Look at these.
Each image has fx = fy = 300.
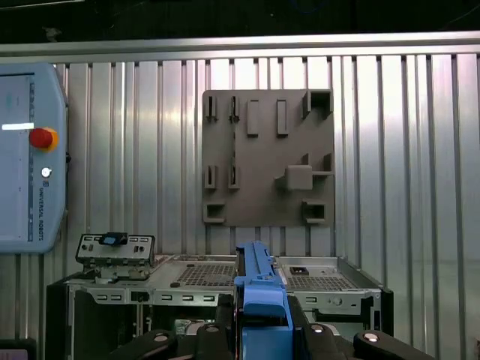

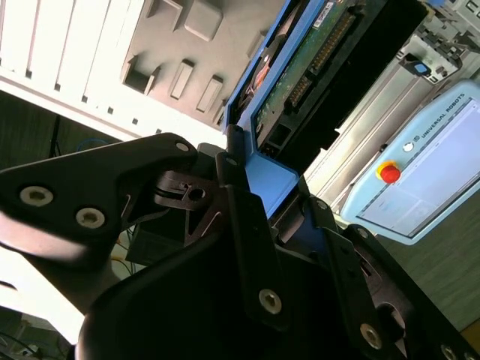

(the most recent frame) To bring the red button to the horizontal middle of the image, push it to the left.
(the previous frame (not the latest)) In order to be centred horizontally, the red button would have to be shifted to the right.
